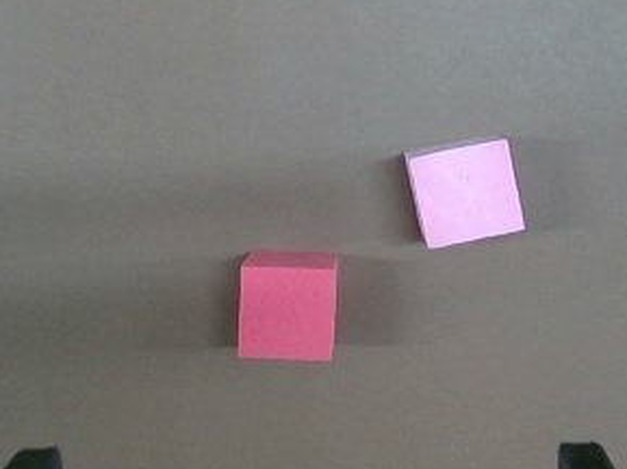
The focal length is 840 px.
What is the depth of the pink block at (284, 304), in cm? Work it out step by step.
Physical size ≈ 5.9 cm
Edge pixels: (242, 303), (335, 307)
Apparent size = √((335 − 242)² + (307 − 303)²) = 93 px
Distance = focal length × physical size / apparent size = 840 × 5.9 / 93 = 53.3 cm
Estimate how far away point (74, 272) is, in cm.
59.1
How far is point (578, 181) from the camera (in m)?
0.58
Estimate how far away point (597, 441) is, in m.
0.60
